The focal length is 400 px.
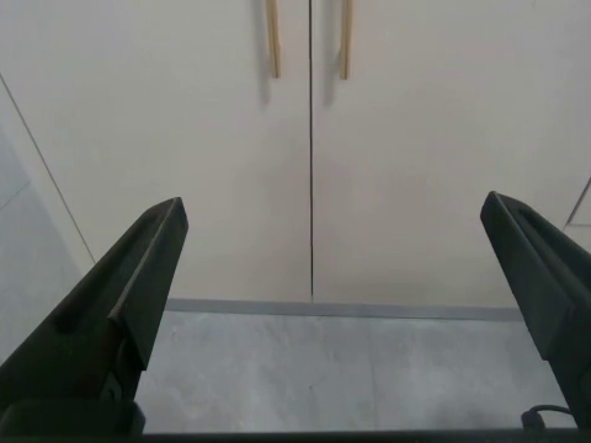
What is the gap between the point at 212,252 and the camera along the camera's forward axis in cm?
69.3

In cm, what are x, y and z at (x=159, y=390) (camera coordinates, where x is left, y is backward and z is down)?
(26.1, -74.8, 32.5)

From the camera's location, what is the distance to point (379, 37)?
45.1 centimetres

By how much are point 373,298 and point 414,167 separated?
0.29 meters

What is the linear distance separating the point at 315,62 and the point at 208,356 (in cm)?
60.7

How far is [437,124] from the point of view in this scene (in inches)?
20.25

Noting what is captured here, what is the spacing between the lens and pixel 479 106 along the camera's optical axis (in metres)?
0.49

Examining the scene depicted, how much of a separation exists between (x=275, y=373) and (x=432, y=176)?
1.579ft

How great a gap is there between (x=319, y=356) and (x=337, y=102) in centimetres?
51.6

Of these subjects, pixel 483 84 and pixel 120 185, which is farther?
pixel 120 185

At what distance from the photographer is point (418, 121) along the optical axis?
513 mm

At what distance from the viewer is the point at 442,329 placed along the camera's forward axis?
2.717 feet

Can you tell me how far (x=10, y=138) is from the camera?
0.57 m

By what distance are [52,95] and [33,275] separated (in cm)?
28.8

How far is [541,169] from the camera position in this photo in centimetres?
54.1

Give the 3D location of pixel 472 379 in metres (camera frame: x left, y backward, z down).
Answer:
(-0.339, -0.737, 0.305)

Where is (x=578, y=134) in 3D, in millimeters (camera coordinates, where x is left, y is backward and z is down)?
(-372, -503, -114)

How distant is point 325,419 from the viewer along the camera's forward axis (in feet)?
2.29

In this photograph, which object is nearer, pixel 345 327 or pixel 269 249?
pixel 269 249

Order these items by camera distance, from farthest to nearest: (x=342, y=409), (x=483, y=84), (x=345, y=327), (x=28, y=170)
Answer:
(x=345, y=327), (x=342, y=409), (x=28, y=170), (x=483, y=84)

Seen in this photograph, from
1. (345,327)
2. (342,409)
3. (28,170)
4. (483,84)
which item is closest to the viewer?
(483,84)

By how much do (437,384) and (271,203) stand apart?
18.62 inches

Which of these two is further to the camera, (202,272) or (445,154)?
(202,272)
